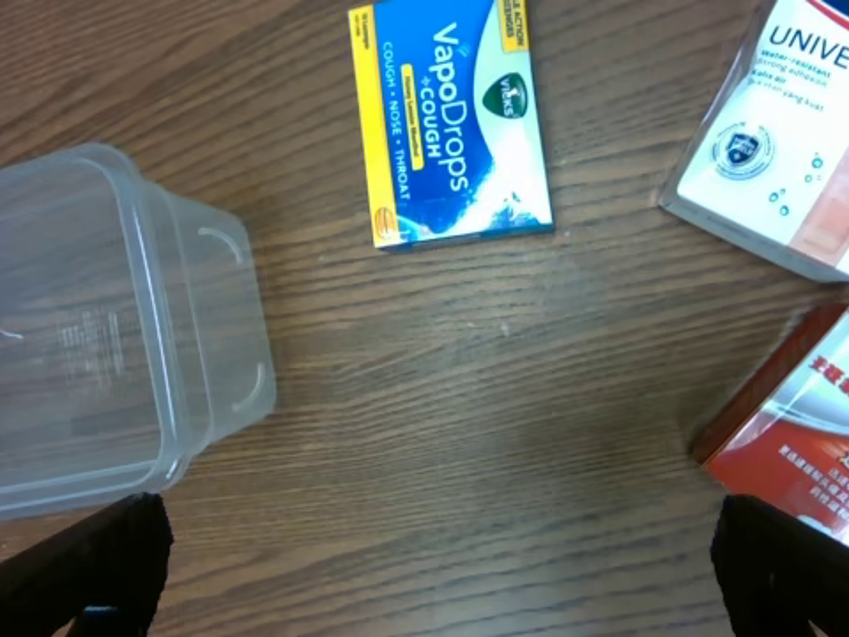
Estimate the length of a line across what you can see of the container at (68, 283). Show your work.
Physical size ≈ 13.3 cm
Edges: (23, 165), (82, 505)
Size in the image = √((82 - 23)² + (505 - 165)²) = 345 px
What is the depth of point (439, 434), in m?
0.284
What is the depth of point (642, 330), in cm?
26.2
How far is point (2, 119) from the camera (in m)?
0.338
